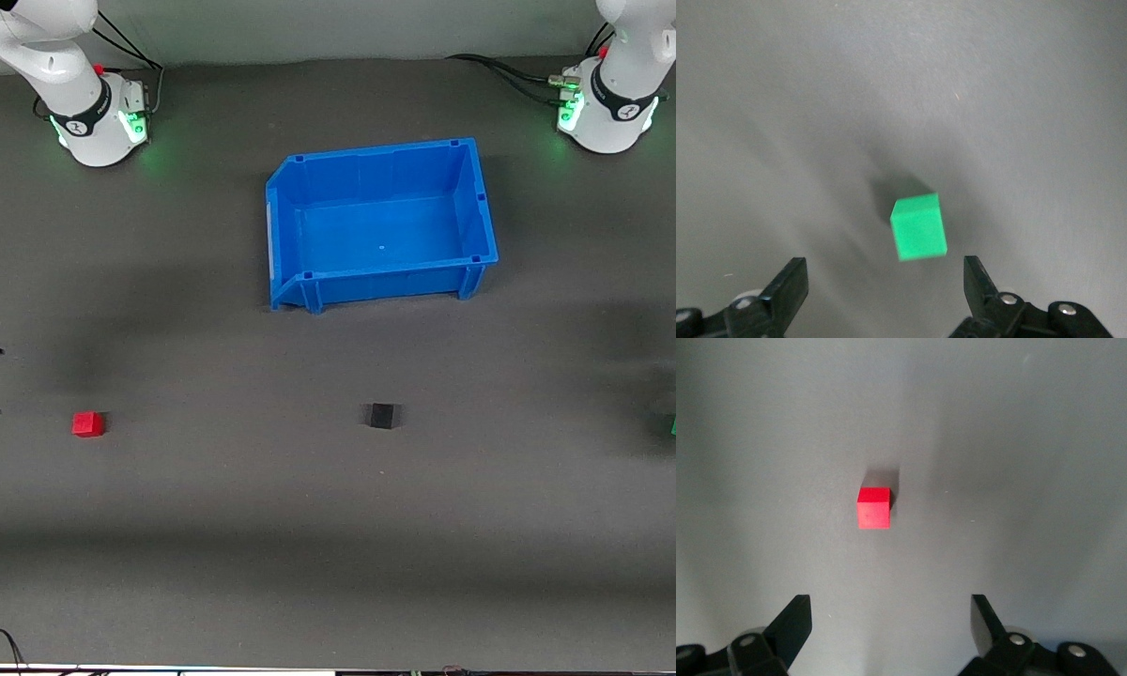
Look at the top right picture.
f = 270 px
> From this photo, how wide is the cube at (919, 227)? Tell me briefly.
About 3.5cm, judging by the image.
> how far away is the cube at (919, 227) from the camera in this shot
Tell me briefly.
18.9cm.
